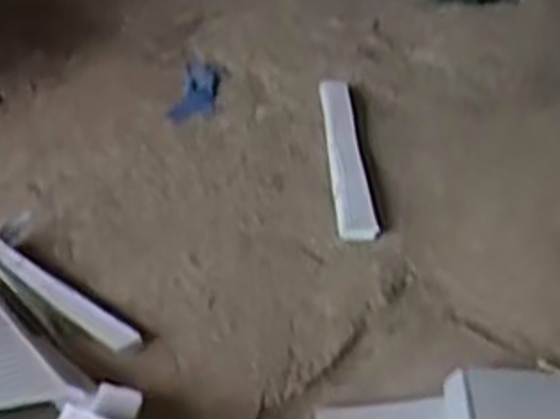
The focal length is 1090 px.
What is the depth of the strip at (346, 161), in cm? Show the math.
Edges: (334, 79), (360, 242)
Physical size: about 17.7 cm
Size in the image = sqrt((360 - 334)^2 + (242 - 79)^2) = 165 px
Depth = focal length * physical size / size in the image = 1090 * 17.7 / 165 = 116.9 cm
